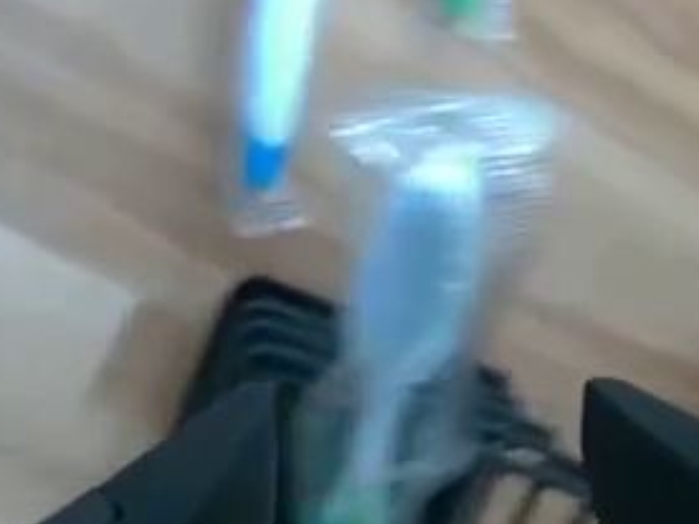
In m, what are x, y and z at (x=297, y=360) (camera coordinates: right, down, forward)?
(-0.013, 0.025, 0.210)

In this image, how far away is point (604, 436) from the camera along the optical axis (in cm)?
9.6

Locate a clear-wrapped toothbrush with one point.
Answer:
(414,294)

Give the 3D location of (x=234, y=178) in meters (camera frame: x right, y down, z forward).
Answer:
(-0.030, -0.022, 0.217)

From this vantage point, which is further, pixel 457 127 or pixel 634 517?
pixel 457 127

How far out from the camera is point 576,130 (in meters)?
0.23

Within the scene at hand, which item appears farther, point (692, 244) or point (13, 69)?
point (692, 244)

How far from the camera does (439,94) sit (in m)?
0.22

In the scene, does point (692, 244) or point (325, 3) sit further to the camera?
point (692, 244)

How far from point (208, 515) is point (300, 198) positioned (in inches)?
6.01

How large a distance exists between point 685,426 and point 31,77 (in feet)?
0.58

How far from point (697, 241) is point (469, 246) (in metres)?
0.07

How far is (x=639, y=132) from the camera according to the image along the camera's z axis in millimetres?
229

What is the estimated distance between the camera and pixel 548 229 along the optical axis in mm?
230

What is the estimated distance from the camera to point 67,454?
22.1 cm

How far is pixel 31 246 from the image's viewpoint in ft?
0.70

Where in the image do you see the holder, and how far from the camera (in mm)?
(277, 330), 212 mm

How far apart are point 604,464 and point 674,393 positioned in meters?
0.16

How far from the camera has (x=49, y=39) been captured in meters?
0.21
